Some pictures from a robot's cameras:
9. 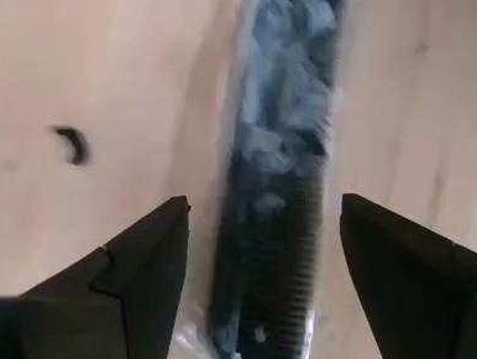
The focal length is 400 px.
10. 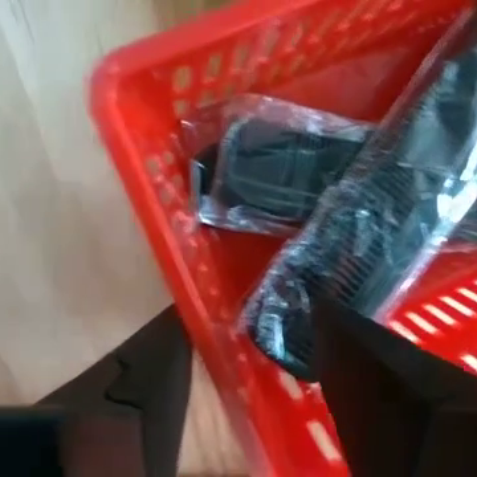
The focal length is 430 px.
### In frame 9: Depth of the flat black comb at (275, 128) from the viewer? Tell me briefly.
The camera is 11.9 centimeters from the flat black comb at (275, 128).

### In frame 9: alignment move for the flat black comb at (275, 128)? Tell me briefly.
Just 0.2 centimeters to the right and 1.8 centimeters up.

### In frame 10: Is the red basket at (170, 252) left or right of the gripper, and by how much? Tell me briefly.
Best guess: 2.1 centimeters to the left.

